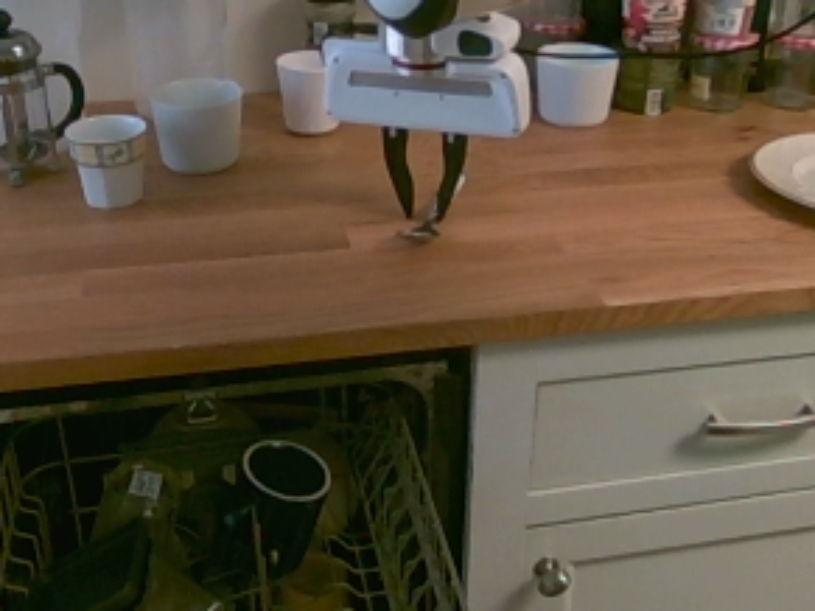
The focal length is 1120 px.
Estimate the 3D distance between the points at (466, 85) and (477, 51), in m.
0.045
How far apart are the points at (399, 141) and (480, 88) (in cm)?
10.5
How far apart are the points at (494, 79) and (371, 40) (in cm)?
12.9
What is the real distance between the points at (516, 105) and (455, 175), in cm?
10.3
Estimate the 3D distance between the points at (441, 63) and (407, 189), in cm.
14.8
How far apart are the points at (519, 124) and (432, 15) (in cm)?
19.9
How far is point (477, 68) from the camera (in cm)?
100.9
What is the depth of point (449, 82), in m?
1.038
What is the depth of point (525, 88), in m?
1.031
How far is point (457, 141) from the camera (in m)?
1.066
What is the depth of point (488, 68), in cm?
100.6
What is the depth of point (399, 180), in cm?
110.8
